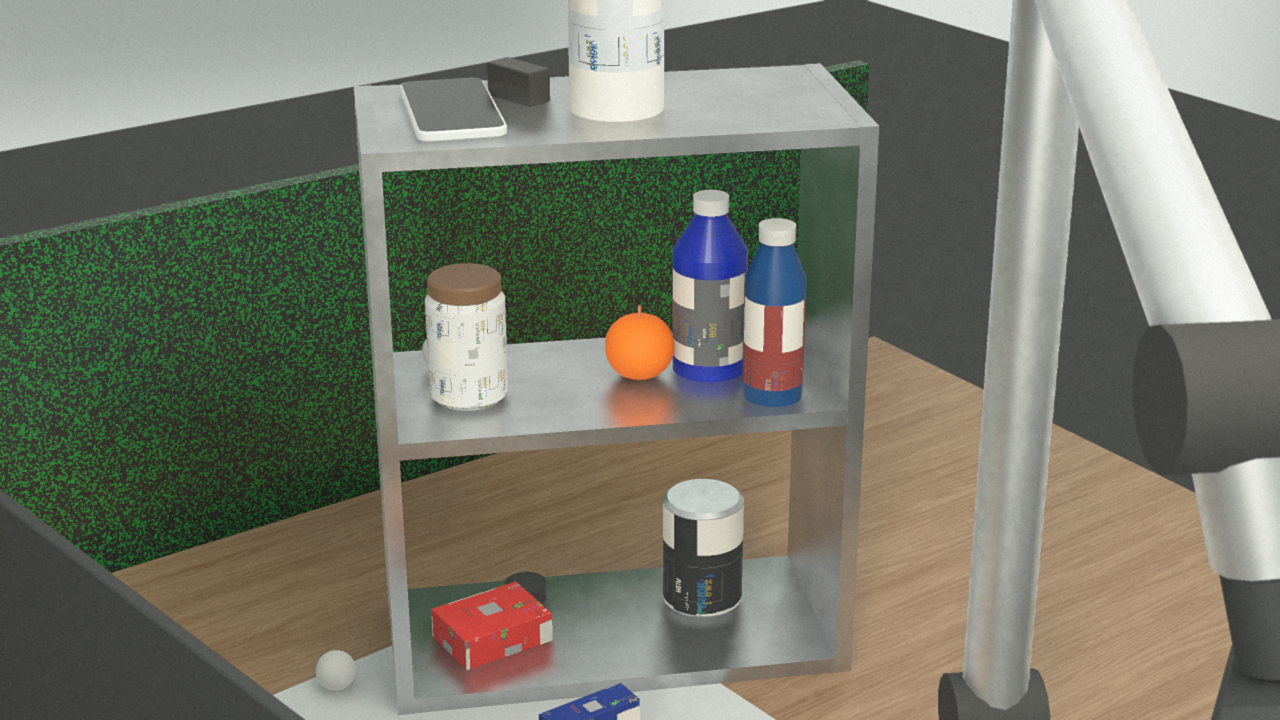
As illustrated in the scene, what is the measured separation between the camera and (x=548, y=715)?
57.87 inches

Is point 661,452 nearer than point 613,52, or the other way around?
point 613,52

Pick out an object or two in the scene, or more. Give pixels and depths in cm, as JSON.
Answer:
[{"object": "bottle", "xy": [774, 319], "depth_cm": 155.9}, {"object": "phone", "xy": [452, 110], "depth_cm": 150.2}]

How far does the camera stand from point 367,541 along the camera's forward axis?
191.1 cm

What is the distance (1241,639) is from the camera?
0.776 metres

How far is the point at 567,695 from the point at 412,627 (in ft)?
0.564

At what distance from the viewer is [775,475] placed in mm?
2038

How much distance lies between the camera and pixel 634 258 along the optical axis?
2168mm

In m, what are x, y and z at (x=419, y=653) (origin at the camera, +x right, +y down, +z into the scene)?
(-0.197, 0.262, 1.697)

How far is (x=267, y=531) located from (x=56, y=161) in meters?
4.080

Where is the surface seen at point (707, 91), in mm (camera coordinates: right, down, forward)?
(56, -223, 1577)

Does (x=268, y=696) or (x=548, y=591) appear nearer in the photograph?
(x=268, y=696)

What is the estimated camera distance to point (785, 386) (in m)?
1.586

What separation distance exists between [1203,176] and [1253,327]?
0.144 metres

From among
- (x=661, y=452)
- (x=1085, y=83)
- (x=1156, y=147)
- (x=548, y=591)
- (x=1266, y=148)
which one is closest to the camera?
(x=1156, y=147)

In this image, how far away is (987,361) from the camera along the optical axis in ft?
4.118

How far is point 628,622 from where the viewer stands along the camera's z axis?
1743 mm

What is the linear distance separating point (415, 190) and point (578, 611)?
490 millimetres
